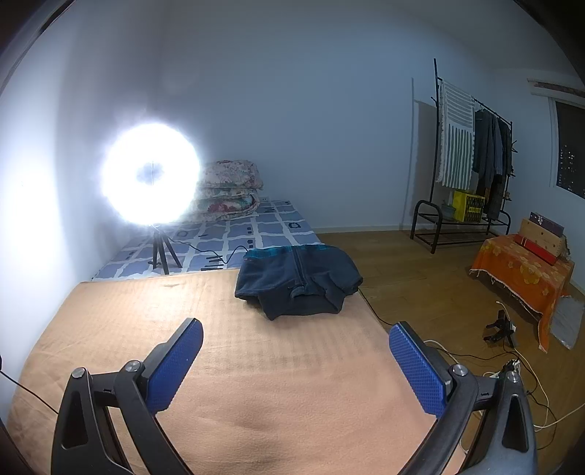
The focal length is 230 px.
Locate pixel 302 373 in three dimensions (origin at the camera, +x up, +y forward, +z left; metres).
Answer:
(-0.239, 0.385, -0.017)

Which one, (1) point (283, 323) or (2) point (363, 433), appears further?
(1) point (283, 323)

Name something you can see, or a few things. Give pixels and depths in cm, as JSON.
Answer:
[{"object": "dark blue garment", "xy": [298, 279], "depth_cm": 55.2}, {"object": "checked blue sheet", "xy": [270, 227], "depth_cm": 111.6}, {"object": "big tan blanket", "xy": [219, 365], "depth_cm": 38.2}]

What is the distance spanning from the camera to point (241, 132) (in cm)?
146.5

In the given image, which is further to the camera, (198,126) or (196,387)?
(198,126)

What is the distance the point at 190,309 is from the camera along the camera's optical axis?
528 mm

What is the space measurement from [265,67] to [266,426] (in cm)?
192.5

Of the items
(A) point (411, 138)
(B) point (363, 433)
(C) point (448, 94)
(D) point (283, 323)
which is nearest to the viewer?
(B) point (363, 433)

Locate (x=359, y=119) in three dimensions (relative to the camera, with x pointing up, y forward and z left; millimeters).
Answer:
(1045, 1537, -530)

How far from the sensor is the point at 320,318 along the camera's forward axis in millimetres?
521

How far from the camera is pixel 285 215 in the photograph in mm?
1282

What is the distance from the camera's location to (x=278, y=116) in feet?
4.769

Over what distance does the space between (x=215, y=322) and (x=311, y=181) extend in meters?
1.436

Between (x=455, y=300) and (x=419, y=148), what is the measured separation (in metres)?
1.450

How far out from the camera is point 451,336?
766mm

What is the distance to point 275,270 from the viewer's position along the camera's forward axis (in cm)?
58.8

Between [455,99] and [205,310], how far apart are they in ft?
6.811
